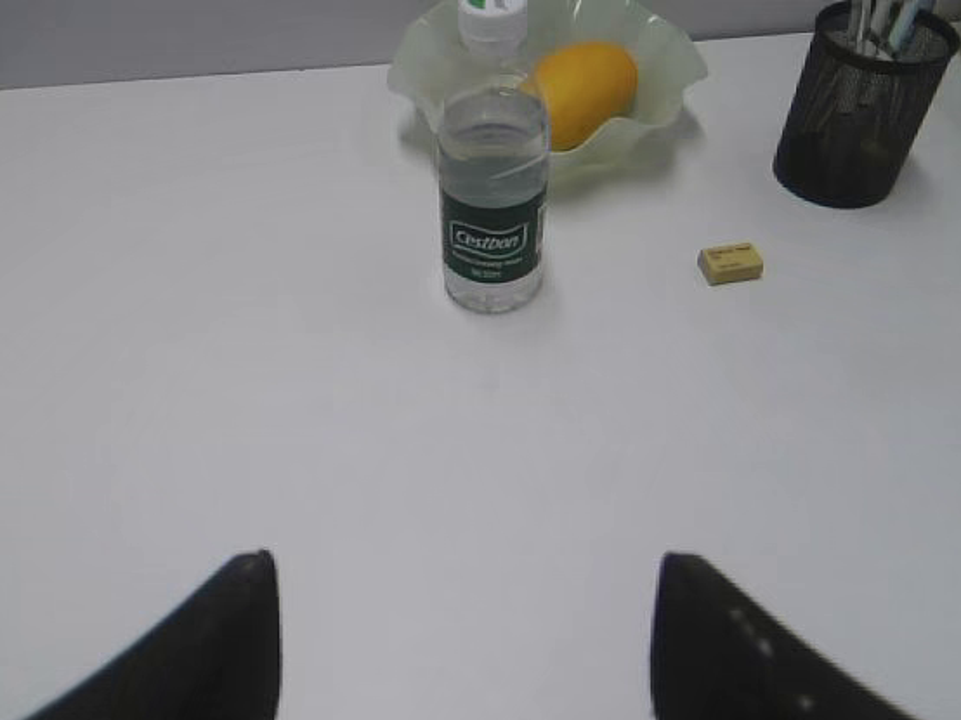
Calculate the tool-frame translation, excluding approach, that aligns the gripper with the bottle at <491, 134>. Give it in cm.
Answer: right: 1.7 centimeters and up: 4.3 centimeters
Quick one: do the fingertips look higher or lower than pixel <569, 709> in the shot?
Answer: higher
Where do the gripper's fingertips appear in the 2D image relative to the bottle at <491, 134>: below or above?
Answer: below
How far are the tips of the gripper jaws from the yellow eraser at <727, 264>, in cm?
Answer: 42.1 centimeters
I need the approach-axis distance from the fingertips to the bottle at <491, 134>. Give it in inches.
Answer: 12.7 inches
